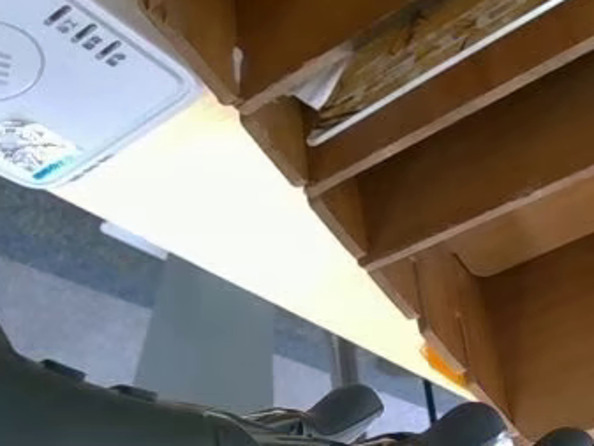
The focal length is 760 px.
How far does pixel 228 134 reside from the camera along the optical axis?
31.3 cm

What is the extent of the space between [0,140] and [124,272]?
66.57 inches

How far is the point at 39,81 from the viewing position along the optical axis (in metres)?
0.244

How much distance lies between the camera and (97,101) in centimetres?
25.1

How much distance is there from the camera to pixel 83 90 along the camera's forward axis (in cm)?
24.7

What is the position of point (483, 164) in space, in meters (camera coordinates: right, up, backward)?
(0.048, 0.015, -0.190)

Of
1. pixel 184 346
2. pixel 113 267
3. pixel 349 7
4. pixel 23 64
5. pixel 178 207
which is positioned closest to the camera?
pixel 349 7

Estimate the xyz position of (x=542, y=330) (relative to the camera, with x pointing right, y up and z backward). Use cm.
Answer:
(8.0, -3.5, -23.9)

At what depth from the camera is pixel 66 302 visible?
6.632 feet

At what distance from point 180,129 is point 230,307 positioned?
1194mm

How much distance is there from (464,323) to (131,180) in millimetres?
161

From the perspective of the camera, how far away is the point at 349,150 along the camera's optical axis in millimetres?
186

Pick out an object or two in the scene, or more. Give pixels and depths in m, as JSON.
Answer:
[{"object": "card reader", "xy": [39, 76], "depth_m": 0.242}]

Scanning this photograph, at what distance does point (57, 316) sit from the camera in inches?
81.45

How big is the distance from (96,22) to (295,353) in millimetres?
2169

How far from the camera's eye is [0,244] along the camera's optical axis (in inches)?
69.71

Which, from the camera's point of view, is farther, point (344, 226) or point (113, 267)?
point (113, 267)
